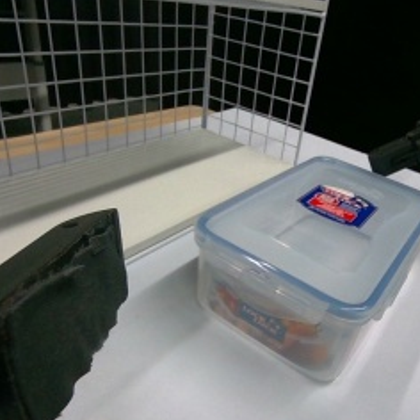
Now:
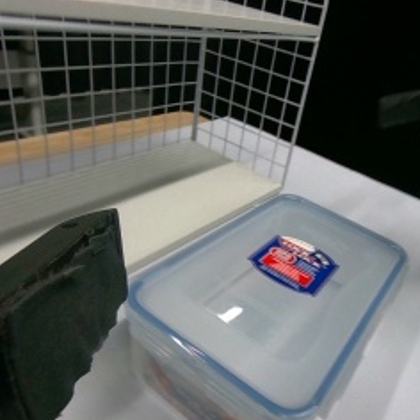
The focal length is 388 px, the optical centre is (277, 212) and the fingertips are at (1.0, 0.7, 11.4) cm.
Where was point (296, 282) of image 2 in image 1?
[341, 217]
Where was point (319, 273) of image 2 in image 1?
[361, 212]
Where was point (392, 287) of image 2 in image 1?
out of view
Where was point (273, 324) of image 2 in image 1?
[326, 247]
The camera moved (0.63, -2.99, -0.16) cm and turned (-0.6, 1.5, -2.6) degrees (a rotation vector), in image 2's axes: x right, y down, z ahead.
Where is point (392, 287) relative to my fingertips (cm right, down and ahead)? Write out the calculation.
Match in image 1: out of view, so can't triangulate
Estimated depth ≈ 26.8 cm
Right of the camera = (x - centre x) * depth / focal length = (392 - 277) * 26.8 / 388 = 7.9 cm
Down from the camera = (y - centre y) * depth / focal length = (287 - 212) * 26.8 / 388 = 5.2 cm
Offset = (right, down, depth) - fingertips = (7.9, 5.2, 26.8) - (1.0, 0.7, 11.4) = (6.9, 4.5, 15.4) cm
Would closing now pinch that exact spot? no
